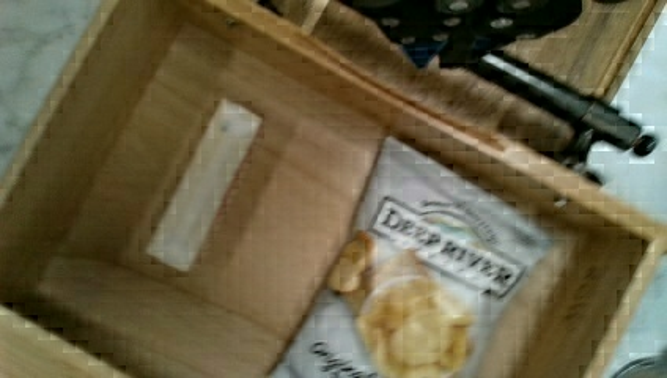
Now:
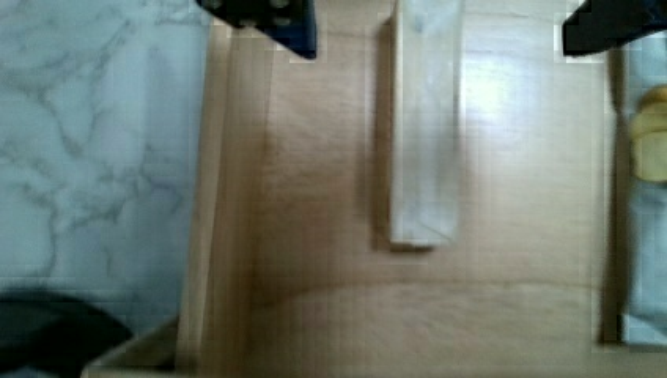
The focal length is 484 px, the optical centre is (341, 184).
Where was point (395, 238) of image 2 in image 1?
[150, 252]
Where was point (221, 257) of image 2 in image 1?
[14, 220]
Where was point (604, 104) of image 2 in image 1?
[345, 222]
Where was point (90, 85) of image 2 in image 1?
[26, 57]
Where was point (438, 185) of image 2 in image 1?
[191, 229]
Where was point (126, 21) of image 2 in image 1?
[69, 24]
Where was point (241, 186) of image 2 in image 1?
[58, 179]
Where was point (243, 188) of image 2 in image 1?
[62, 180]
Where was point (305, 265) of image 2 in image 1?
[103, 243]
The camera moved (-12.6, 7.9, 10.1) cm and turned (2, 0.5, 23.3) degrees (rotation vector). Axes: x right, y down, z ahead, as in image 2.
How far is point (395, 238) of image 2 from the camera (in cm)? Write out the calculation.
Same point in image 1: (150, 252)
Lens distortion: small
With the camera's turn undone = (150, 252) rotated by (-2, -0.5, -23.3) degrees = (190, 341)
Shift in x = 190 - 395 = -205 px
Pixels from centre = 190 - 341 = -151 px
Depth = (focal length · move right - pixels from centre · move ahead) / shift = (484 · (-12.6) - (-151) · 10.1) / (-205) = (-6098.4 - (-1525.1)) / (-205) = -4573.3 / (-205) = 22.3 cm
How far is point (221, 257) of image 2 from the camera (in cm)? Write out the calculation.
Same point in image 1: (14, 220)
Lens distortion: small
With the camera's turn undone = (14, 220) rotated by (-2, -0.5, -23.3) degrees = (50, 366)
Shift in x = 50 - 221 = -171 px
Pixels from centre = 50 - 341 = -291 px
Depth = (focal length · move right - pixels from centre · move ahead) / shift = (484 · (-12.6) - (-291) · 10.1) / (-171) = (-6098.4 - (-2939.1)) / (-171) = -3159.3 / (-171) = 18.5 cm
